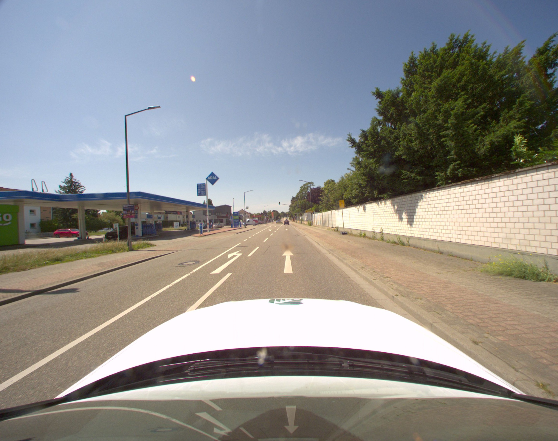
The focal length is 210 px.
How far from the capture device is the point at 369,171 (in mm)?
11419

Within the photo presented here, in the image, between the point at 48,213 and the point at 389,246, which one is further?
the point at 48,213

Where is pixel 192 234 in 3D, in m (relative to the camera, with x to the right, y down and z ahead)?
(-13.28, 2.16, 30.57)

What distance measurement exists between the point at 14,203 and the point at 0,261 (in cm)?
2169

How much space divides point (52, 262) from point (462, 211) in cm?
1557

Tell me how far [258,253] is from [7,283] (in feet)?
25.2

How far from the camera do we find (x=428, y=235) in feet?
25.5

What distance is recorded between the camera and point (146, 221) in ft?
94.9

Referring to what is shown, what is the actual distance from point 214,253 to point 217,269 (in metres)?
3.80

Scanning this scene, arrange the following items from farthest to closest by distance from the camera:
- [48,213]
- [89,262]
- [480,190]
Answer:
[48,213], [89,262], [480,190]

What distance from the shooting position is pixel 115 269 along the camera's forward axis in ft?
25.4

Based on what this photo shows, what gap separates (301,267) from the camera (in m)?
6.60

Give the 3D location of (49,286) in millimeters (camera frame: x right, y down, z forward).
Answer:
(-6233, 1772, 5578)

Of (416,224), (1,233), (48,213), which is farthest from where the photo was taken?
(48,213)

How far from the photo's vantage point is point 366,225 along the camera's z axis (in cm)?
1387

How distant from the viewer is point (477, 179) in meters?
5.70

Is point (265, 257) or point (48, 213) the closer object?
point (265, 257)

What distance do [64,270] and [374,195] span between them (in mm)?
14743

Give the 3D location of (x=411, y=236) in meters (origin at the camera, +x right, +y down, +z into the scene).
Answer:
(5.47, 0.71, 8.86)

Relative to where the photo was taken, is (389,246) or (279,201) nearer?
(389,246)

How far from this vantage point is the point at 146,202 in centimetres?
2501

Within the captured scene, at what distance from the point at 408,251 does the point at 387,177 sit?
3.52m

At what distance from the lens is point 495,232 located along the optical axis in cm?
531
